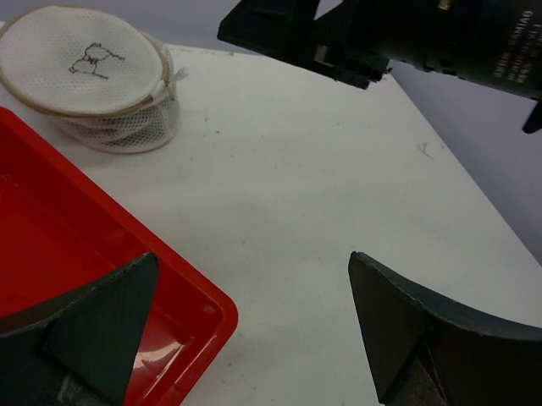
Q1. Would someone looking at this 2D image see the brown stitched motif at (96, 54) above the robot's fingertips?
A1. Yes.

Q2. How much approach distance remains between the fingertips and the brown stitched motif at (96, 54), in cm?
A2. 27.7 cm from the fingertips.

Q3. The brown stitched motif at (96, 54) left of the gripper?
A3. Yes.

